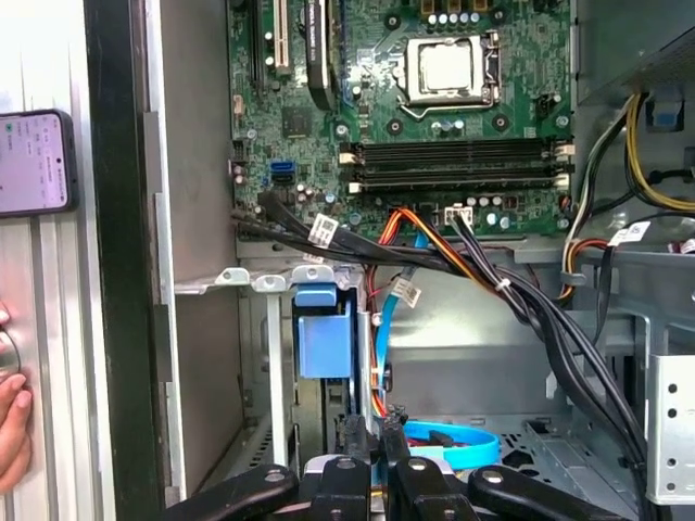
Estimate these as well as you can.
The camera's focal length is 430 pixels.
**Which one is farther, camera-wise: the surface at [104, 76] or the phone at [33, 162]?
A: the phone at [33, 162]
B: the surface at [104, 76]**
A: the phone at [33, 162]

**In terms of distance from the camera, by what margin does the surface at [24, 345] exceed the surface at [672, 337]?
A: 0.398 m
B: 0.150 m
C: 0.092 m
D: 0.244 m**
B: 0.150 m

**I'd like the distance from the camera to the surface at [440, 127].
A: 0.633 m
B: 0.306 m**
B: 0.306 m

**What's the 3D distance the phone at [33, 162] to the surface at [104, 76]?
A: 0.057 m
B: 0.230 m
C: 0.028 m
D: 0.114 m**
B: 0.230 m

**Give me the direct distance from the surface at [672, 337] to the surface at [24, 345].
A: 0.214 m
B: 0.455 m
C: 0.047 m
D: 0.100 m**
B: 0.455 m

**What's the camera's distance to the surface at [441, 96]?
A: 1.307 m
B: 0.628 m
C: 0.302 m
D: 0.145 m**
C: 0.302 m

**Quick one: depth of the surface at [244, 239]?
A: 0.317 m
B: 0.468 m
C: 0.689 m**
A: 0.317 m

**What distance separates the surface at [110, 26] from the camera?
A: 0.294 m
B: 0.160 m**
B: 0.160 m

